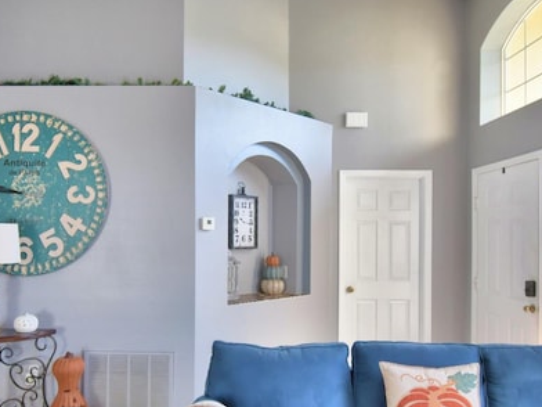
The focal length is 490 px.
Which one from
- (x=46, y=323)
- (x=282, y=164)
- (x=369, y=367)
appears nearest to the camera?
(x=369, y=367)

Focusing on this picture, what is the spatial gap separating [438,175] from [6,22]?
3.88m

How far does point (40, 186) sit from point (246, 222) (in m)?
1.77

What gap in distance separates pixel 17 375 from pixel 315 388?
2268mm

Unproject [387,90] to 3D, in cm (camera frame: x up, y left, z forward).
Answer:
(103, -106, 473)

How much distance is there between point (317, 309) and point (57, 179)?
243 cm

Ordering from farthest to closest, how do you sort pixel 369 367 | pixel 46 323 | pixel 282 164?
pixel 282 164
pixel 46 323
pixel 369 367

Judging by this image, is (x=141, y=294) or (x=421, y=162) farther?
(x=421, y=162)

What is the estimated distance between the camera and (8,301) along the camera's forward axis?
328 centimetres

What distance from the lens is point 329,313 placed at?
446 centimetres

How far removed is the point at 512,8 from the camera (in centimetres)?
430

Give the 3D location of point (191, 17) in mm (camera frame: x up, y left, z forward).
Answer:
(1453, 631, 3925)

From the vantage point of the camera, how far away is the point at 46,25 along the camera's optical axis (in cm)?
375

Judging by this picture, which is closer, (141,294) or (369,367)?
(369,367)

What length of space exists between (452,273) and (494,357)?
2408mm

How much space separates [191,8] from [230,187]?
1.46 m

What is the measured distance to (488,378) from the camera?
231 cm

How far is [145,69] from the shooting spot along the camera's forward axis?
3802 millimetres

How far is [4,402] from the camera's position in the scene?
3182 millimetres

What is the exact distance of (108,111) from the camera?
346cm

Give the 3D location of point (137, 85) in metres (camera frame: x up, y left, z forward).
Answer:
(0.86, 0.98, 3.57)

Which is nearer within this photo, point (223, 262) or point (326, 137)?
point (223, 262)

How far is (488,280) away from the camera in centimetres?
435
